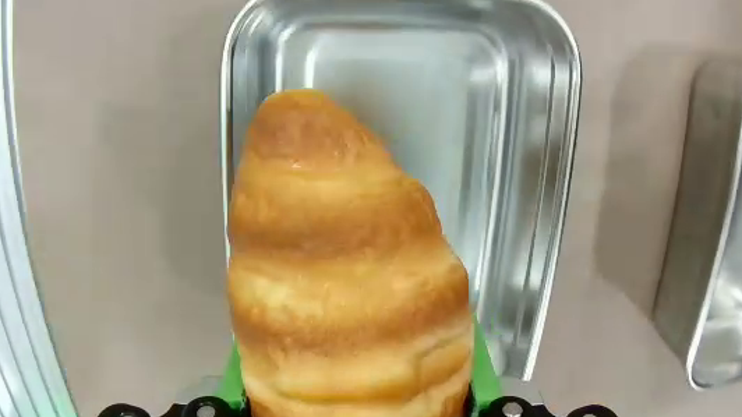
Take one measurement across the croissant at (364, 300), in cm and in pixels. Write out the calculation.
True size ≈ 4.9 cm
Endpoints: (232, 317), (467, 288)
Size in pixels = sqrt((467 - 232)^2 + (317 - 288)^2) = 237 px
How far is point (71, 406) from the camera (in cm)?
43.4
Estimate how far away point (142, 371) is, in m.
0.263
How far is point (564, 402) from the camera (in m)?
0.283
